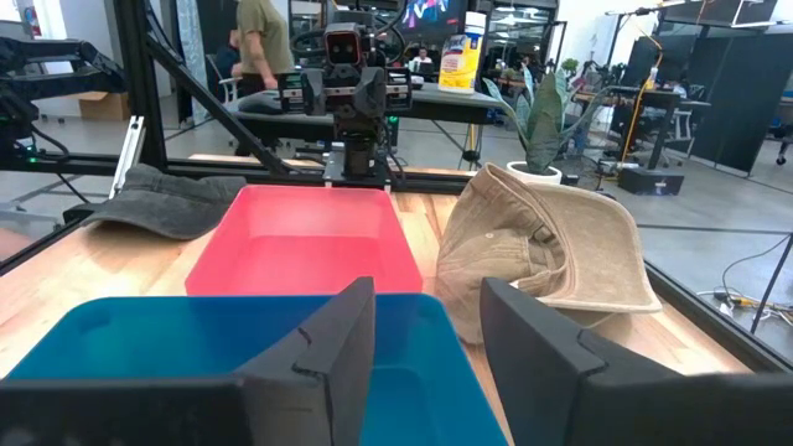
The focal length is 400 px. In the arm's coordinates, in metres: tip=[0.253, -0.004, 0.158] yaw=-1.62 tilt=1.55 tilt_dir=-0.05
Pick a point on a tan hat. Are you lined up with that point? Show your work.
Tan hat: at (543, 236)
Spot straight below the gripper: below the image
Gap right in the image ≈ 0.165 m
Gap up in the image ≈ 0.309 m
Image right, in the arm's axes = (cos(yaw), sin(yaw)) = (cos(-1.62), sin(-1.62)) = (-0.049, -0.999)
Image up, in the arm's axes = (-sin(yaw), cos(yaw)) = (0.999, -0.049)
Move = gap right × image right + gap up × image up = 0.165 × (-0.049, -0.999) + 0.309 × (0.999, -0.049) = (0.301, -0.180) m
New position = tip + move = (0.253, -0.004) + (0.301, -0.180) = (0.554, -0.184) m
Length of the move = √(0.301² + (-0.180)²) = 0.351 m
Lined up (within 0.02 m)? 0.351 ≥ 0.02, so no
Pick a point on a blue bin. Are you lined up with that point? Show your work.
Blue bin: at (125, 336)
Spot straight below the gripper: below the image
Gap right in the image ≈ -0.192 m
Gap up in the image ≈ 0.145 m
Image right, in the arm's axes = (cos(yaw), sin(yaw)) = (cos(-1.62), sin(-1.62)) = (-0.049, -0.999)
Image up, in the arm's axes = (-sin(yaw), cos(yaw)) = (0.999, -0.049)
Move = gap right × image right + gap up × image up = -0.192 × (-0.049, -0.999) + 0.145 × (0.999, -0.049) = (0.154, 0.185) m
New position = tip + move = (0.253, -0.004) + (0.154, 0.185) = (0.407, 0.181) m
Length of the move = √(0.154² + 0.185²) = 0.241 m
Lined up (within 0.02 m)? 0.241 ≥ 0.02, so no
